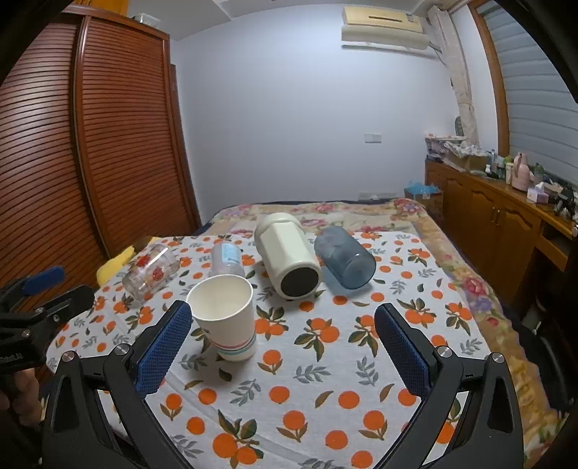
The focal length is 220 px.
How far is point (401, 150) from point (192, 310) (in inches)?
92.50

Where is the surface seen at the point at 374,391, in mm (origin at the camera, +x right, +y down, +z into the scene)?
(92, 153, 171)

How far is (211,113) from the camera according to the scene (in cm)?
197.4

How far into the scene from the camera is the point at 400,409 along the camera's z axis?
144mm

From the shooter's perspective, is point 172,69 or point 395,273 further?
point 172,69

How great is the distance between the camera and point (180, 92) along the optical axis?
1.863 meters

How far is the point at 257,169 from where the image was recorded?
2.213 meters

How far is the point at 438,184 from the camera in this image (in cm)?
168.4

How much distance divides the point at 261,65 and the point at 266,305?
2.286 m

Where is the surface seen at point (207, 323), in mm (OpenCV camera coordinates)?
(-68, 76, 183)

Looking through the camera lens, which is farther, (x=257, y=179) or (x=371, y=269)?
(x=257, y=179)

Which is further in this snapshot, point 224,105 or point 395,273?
point 224,105

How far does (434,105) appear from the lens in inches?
62.73

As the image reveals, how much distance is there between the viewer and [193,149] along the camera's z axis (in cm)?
217.6

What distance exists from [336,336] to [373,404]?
0.101 metres

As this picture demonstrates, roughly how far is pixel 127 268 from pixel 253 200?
2008 mm

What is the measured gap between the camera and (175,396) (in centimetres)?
17.7
